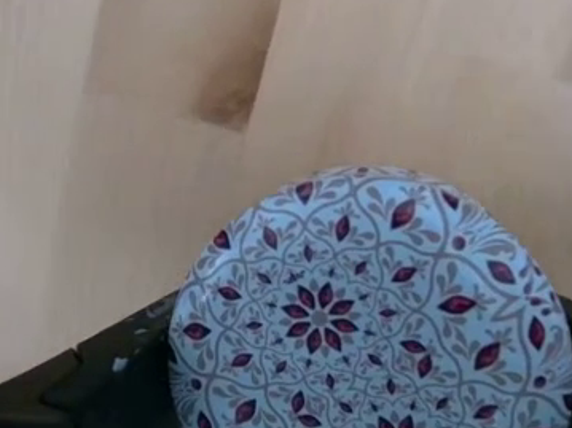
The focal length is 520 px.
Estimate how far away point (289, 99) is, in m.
0.13
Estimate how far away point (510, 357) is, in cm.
7.5
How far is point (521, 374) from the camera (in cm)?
7.5
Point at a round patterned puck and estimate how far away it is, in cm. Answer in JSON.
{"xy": [375, 331], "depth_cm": 7.7}
